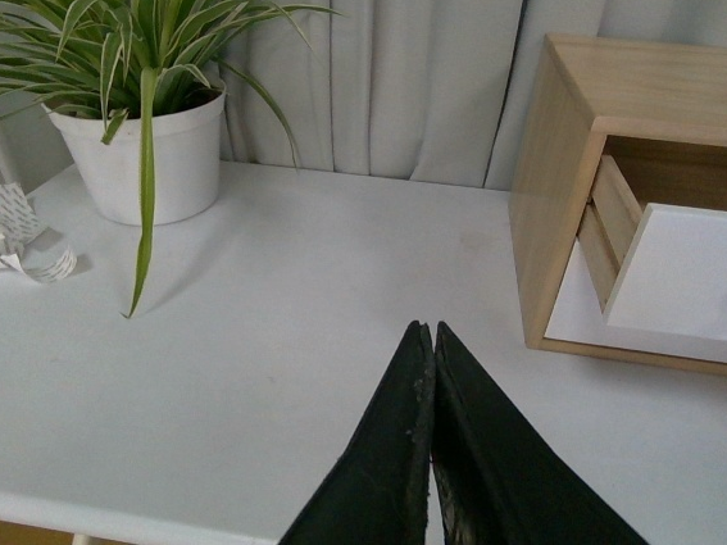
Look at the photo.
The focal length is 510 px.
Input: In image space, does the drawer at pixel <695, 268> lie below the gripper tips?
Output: No
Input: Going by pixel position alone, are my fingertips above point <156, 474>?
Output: Yes
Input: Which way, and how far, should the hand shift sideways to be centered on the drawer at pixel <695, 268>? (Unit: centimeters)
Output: Right by 16.0 cm
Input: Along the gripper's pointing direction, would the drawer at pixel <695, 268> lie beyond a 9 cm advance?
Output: Yes
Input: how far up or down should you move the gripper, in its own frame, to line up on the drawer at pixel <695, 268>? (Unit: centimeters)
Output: Down by 7.5 cm
